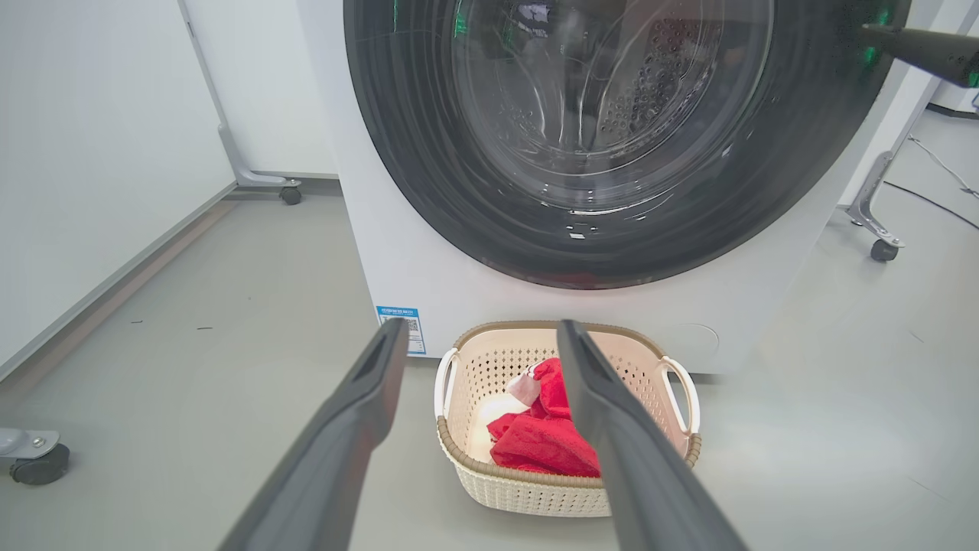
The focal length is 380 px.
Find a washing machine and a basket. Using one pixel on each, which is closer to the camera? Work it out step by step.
Washing machine: pixel (600, 155), depth ≈ 42.8 cm
Basket: pixel (501, 347), depth ≈ 53.1 cm
Depths: 42.8 < 53.1
Closer: washing machine
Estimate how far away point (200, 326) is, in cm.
71.3
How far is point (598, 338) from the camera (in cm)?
51.3
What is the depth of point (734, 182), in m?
0.362
